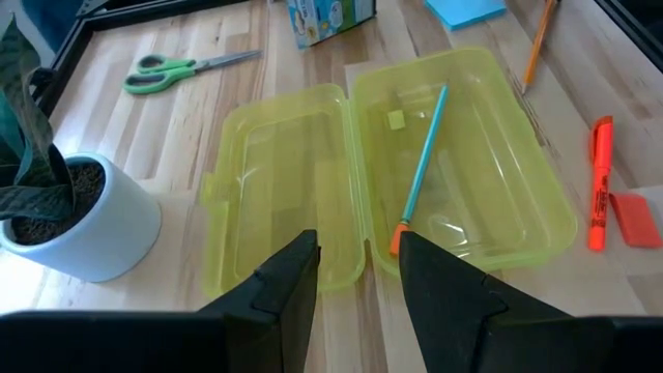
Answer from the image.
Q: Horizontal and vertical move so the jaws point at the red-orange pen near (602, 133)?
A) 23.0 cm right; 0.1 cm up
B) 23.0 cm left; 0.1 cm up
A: A)
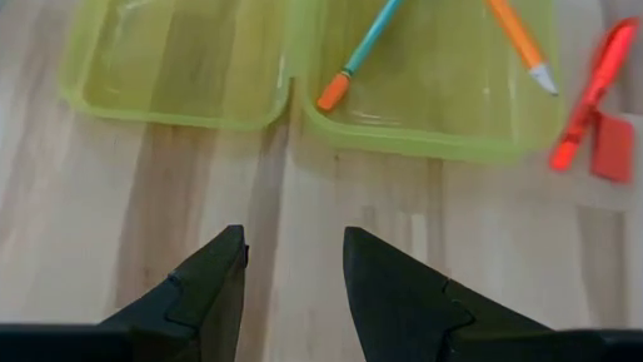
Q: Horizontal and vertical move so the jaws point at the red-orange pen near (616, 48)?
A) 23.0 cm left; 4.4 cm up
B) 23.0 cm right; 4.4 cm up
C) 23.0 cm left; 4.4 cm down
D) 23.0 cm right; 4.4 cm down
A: B)
